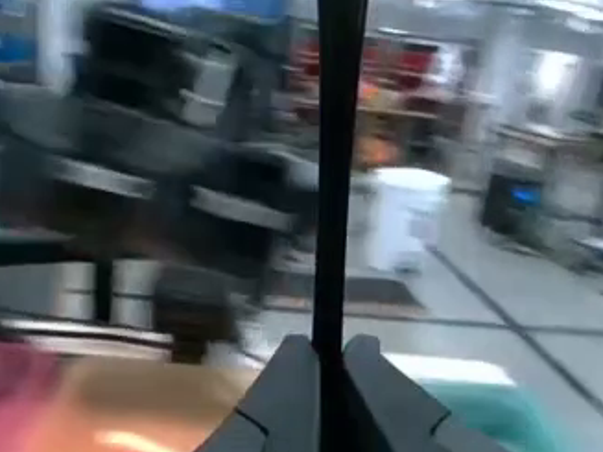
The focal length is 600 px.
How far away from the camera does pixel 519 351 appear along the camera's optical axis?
3092mm

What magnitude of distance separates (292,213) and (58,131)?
112mm

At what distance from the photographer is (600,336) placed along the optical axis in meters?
3.381

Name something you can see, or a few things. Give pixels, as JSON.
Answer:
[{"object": "slim dark fork", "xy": [331, 93]}]

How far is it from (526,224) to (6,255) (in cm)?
478.4

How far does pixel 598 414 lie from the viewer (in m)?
2.566

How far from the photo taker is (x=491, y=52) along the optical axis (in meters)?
5.183

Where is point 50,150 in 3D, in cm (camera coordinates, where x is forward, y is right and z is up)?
(25.7, -11.0, 3.3)

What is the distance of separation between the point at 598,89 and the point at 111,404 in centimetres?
533.8

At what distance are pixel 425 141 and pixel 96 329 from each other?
16.220 ft

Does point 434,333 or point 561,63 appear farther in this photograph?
point 561,63

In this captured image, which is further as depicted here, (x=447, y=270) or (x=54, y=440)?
(x=447, y=270)

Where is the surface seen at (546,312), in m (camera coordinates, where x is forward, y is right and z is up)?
(3.606, 1.450, -0.520)

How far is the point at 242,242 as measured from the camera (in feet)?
0.929

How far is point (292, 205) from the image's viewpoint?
29.0 cm

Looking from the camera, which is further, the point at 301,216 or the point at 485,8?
the point at 485,8

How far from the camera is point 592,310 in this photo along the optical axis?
147.41 inches

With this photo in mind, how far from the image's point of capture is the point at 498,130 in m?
5.291
